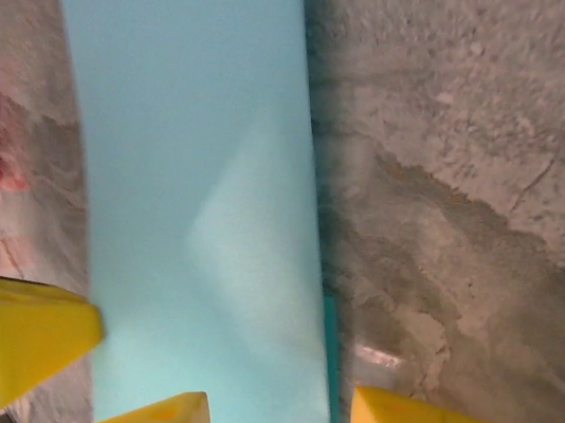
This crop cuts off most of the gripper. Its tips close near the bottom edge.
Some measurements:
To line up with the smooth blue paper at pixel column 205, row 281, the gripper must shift left.
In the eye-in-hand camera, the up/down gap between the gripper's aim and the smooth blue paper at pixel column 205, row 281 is 0.9 centimetres up.
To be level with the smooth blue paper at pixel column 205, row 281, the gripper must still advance 4.2 centimetres.
